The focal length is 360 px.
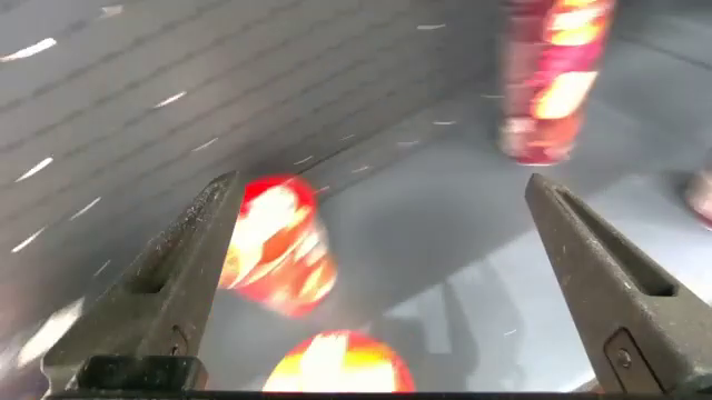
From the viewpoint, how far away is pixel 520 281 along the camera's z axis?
0.313 m

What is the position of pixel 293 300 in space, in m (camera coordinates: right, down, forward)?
(-0.055, 0.085, 0.321)

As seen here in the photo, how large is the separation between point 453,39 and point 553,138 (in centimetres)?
14.1

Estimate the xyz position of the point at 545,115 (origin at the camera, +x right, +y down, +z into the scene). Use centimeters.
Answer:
(17.4, -8.2, 33.2)

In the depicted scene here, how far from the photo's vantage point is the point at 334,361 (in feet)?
0.695

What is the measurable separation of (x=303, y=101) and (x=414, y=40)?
0.124 meters

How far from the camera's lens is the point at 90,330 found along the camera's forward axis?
0.069m

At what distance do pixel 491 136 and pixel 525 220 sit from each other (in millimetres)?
123

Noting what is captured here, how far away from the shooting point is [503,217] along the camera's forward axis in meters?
0.356

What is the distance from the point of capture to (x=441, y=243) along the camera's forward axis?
1.167ft

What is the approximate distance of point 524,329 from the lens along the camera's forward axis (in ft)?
0.949

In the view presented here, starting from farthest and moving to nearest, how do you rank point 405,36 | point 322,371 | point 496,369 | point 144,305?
point 405,36
point 496,369
point 322,371
point 144,305

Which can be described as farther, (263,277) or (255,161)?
(255,161)

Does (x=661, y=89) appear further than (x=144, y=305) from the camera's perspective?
Yes

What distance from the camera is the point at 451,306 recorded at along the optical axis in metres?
0.316

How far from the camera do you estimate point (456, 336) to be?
300 millimetres

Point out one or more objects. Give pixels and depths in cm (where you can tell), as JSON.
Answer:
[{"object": "blurred cup noodle", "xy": [278, 250]}, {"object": "chip can", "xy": [552, 77], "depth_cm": 30.5}]

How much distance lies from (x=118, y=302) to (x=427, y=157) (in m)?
0.386
